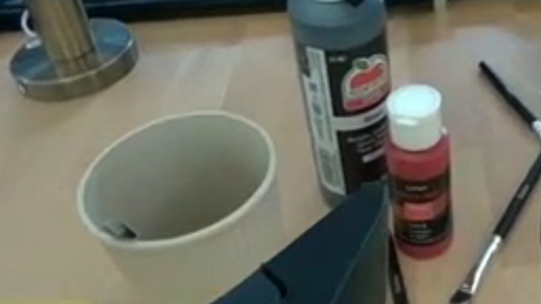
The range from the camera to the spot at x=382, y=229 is 9.0 cm.
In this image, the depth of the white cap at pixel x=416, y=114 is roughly 31.7 cm.
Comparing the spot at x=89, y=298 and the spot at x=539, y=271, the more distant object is the spot at x=89, y=298.
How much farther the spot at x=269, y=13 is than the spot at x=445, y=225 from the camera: 26.0 cm.
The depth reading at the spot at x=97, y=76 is 56.8 cm.
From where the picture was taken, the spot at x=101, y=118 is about 54.3 cm away.
